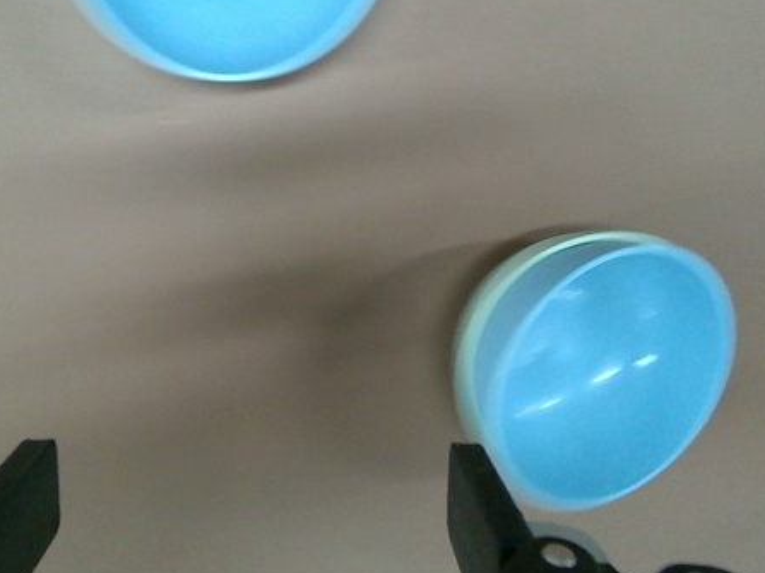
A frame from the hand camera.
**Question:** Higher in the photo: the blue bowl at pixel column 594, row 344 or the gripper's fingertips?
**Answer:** In the photo, the blue bowl at pixel column 594, row 344 appears higher than the gripper's fingertips.

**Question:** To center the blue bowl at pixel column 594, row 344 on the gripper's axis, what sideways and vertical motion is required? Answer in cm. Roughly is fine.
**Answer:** The in-plane displacement from the gripper axis to the blue bowl at pixel column 594, row 344 amounts to 17cm right and 3cm down.

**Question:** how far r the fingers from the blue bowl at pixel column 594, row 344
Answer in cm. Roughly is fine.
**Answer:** The distance separating the blue bowl at pixel column 594, row 344 from the fingertips is 26cm.

